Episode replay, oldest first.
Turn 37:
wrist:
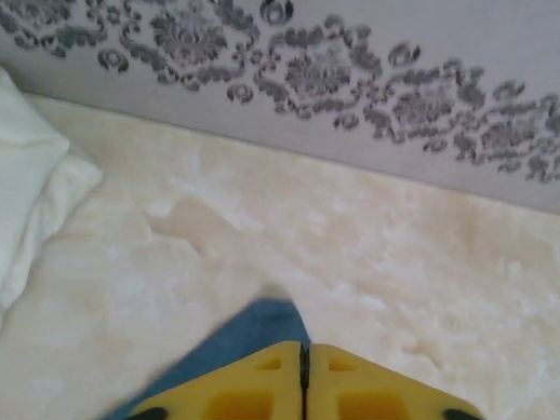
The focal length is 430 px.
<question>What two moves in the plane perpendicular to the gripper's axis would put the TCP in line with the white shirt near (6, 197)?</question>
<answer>Lining up the fingers on the white shirt near (6, 197) means moving them 124 mm to the left and 0 mm up.</answer>
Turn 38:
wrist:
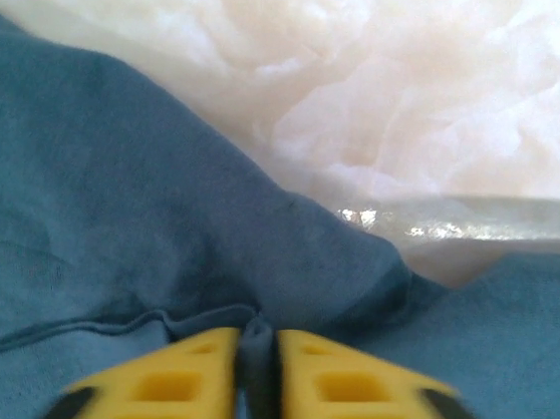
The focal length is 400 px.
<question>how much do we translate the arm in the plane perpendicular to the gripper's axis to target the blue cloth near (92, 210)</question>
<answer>For a straight-on approach to the blue cloth near (92, 210), shift the end effector 49 mm to the left and 19 mm up.</answer>
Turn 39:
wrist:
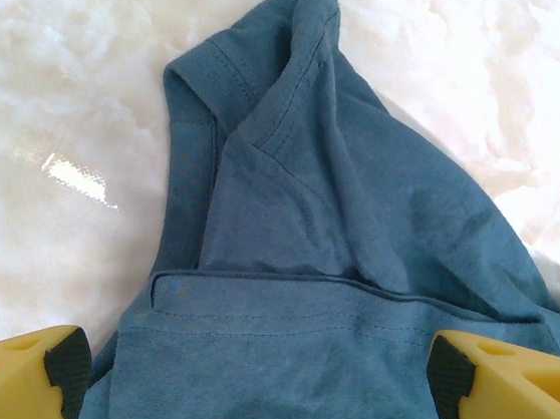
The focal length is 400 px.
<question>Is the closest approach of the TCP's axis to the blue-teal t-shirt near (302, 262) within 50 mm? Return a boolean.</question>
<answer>True</answer>
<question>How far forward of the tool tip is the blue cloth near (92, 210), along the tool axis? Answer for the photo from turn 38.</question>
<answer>Along where the gripper points, the separation between its tips and the blue cloth near (92, 210) is 34 mm.</answer>
